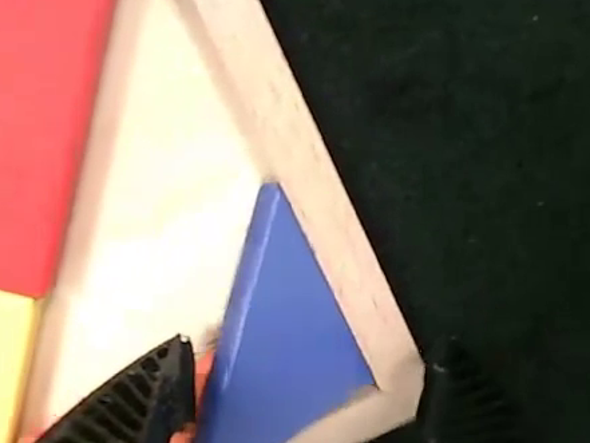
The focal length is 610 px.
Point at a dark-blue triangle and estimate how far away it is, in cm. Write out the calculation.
Location: (289, 362)
Endpoints: (218, 344), (365, 383)
Size in the image = sqrt((365 - 218)^2 + (383 - 344)^2) = 152 px
Physical size: about 3.4 cm
Depth = focal length * physical size / size in the image = 610 * 3.4 / 152 = 13.6 cm
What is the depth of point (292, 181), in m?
0.117
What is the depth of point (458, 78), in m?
0.116
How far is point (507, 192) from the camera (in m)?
0.125
